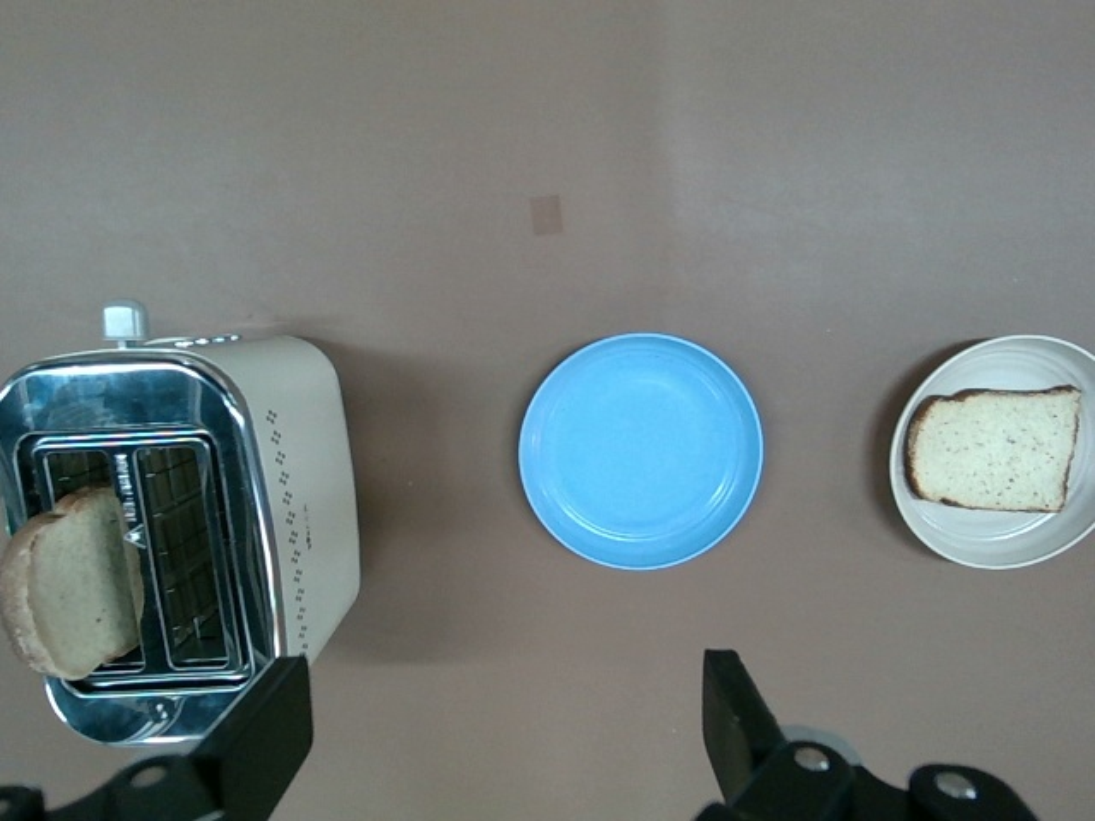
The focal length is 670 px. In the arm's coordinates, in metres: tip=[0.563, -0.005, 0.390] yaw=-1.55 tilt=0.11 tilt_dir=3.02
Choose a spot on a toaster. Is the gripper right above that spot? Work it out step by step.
Toaster: at (257, 496)
Where the gripper would land: (547, 403)
Gap right in the image ~ -0.167 m
Gap up in the image ~ -0.025 m
Image right, in the arm's axes = (cos(yaw), sin(yaw)) = (cos(-1.55), sin(-1.55)) = (0.021, -1.000)
Image up, in the arm's axes = (-sin(yaw), cos(yaw)) = (1.000, 0.021)
Move = gap right * image right + gap up * image up = -0.167 * (0.021, -1.000) + (-0.025) * (1.000, 0.021) = (-0.029, 0.166) m
Goal = tip + move = (0.563, -0.005) + (-0.029, 0.166) = (0.534, 0.161) m
Length of the move = sqrt((-0.029)**2 + 0.166**2) = 0.169 m
Lined up (within 0.02 m)? 0.169 >= 0.02, so no
